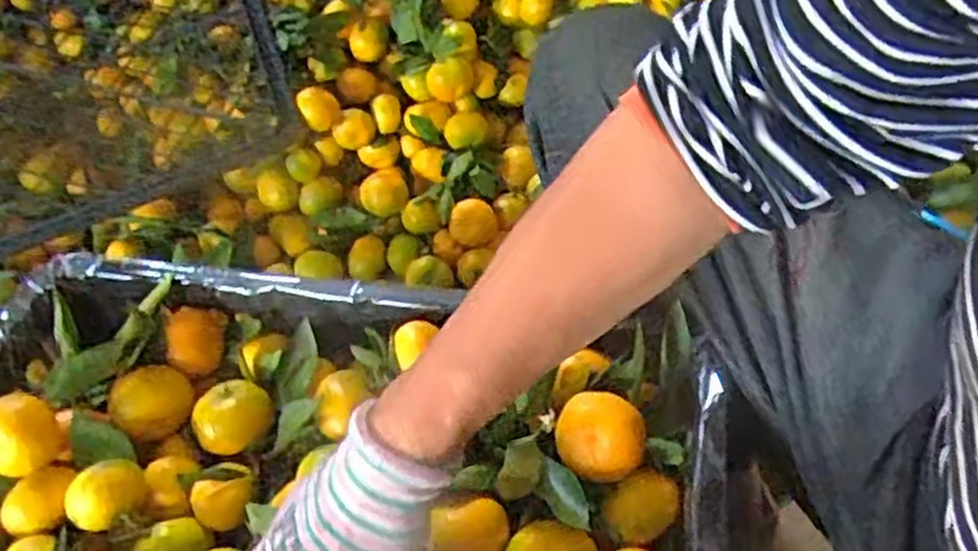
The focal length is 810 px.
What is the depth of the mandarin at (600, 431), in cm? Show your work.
Edge pixels: (554, 435), (647, 435)
True span ≈ 5.5 cm
Apparent span = 647 − 554 = 93 px
Distance from the camera = focal length × true span / apparent span = 810 × 5.5 / 93 = 47.9 cm
